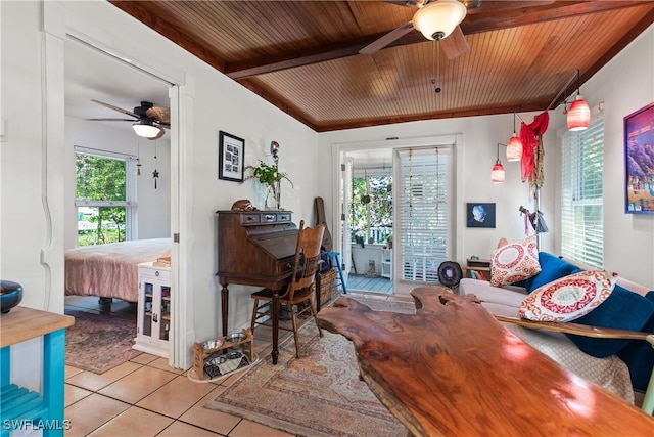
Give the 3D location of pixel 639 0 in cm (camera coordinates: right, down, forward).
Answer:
(191, -133, 186)

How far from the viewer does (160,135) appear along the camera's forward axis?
3.93 meters

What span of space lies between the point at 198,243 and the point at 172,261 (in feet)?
0.80

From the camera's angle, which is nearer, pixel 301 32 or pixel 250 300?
pixel 301 32

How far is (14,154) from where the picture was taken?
1420 millimetres

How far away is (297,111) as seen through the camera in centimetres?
418

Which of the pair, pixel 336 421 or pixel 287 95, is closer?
pixel 336 421

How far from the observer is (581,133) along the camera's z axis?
10.3ft

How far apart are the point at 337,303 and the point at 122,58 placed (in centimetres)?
203

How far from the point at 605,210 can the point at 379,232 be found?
13.0ft

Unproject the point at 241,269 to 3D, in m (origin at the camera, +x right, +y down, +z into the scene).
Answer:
(-0.74, 0.44, 2.64)

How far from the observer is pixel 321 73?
2975 millimetres

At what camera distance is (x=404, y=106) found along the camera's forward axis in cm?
398

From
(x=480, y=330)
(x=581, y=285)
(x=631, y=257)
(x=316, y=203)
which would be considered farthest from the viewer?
(x=316, y=203)

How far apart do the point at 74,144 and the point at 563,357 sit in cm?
604

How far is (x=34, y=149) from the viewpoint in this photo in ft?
4.90

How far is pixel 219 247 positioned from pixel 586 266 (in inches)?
133

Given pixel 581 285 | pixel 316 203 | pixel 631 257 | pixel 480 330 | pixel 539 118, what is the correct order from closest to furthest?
1. pixel 480 330
2. pixel 581 285
3. pixel 631 257
4. pixel 539 118
5. pixel 316 203

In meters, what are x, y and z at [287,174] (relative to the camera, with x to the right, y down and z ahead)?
(-0.53, -0.59, 4.07)

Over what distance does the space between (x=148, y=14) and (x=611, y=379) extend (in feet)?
11.7

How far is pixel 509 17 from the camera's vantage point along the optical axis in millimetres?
2008

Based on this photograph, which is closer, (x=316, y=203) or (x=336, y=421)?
(x=336, y=421)

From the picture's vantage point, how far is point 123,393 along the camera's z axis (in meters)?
2.10
